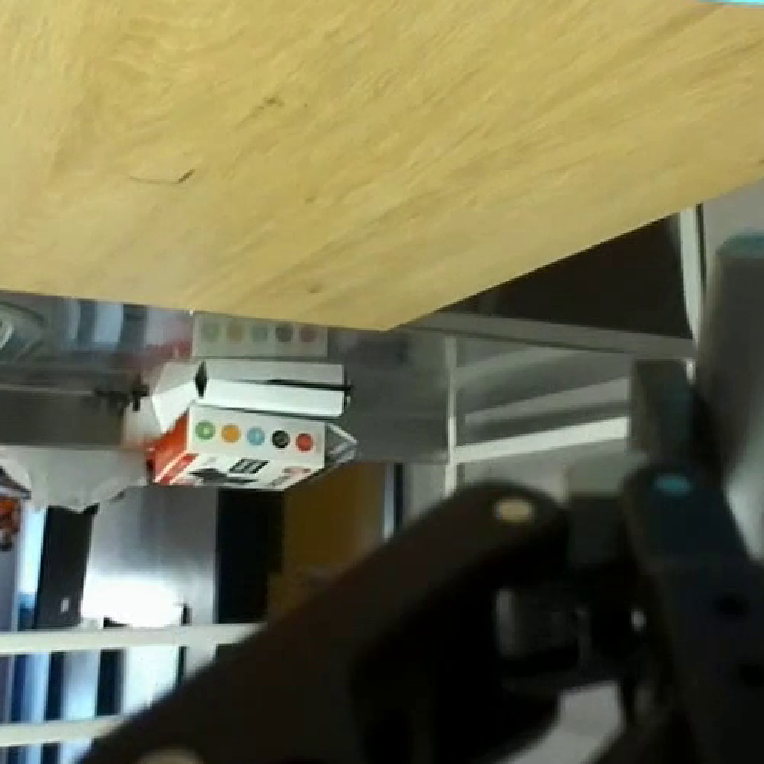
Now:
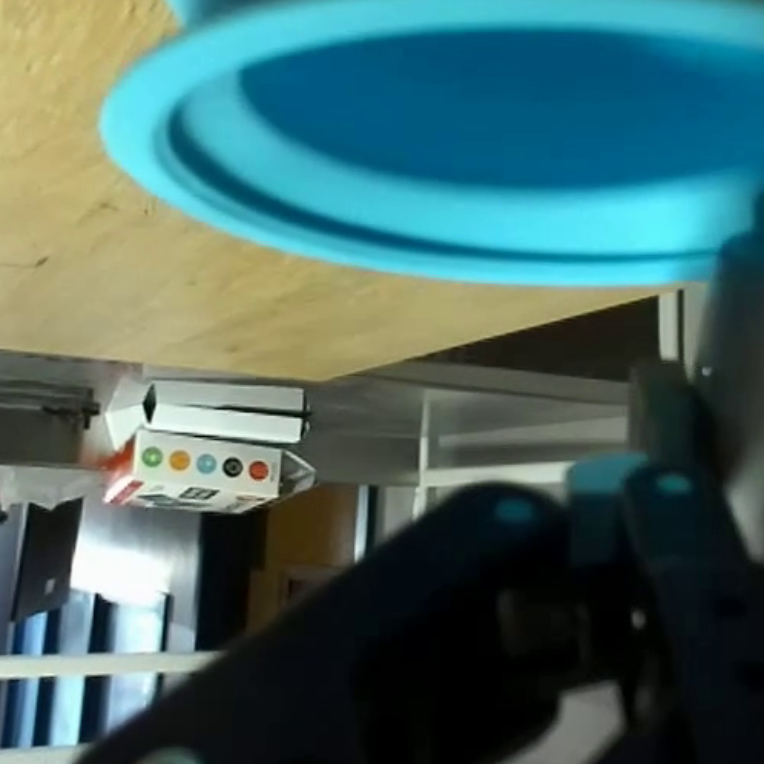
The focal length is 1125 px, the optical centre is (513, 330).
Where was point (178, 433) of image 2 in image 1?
[228, 408]
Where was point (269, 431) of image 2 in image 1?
[313, 405]
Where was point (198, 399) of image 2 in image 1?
[246, 375]
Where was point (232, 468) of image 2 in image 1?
[280, 440]
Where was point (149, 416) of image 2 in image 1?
[201, 392]
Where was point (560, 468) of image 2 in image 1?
[590, 429]
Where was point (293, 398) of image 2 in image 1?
[335, 372]
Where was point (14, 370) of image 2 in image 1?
[76, 348]
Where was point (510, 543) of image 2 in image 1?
on the gripper
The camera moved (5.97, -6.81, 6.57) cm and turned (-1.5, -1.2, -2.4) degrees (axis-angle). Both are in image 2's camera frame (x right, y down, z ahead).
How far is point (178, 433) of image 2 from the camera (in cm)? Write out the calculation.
Match in image 1: (228, 408)
Lens distortion: small
With the camera's turn undone = (228, 408) rotated by (1.5, 1.2, 2.4) degrees = (251, 367)
Parallax in x = 251 - 178 = 73 px
Pixels from centre = 251 - 513 = -262 px
Depth = (focal length * move right - pixels from centre * move ahead) / parallax = (1125 * 5.97 - (-262) * 6.57) / 73 = (6716.25 - (-1721.34)) / 73 = 8437.59 / 73 = 115.6 cm
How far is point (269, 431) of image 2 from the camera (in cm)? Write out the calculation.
Match in image 1: (313, 405)
Lens distortion: small
With the camera's turn undone = (313, 405) rotated by (1.5, 1.2, 2.4) degrees = (335, 367)
Parallax in x = 335 - 269 = 66 px
Pixels from centre = 335 - 513 = -178 px
Depth = (focal length * move right - pixels from centre * move ahead) / parallax = (1125 * 5.97 - (-178) * 6.57) / 66 = (6716.25 - (-1169.46)) / 66 = 7885.71 / 66 = 119.5 cm
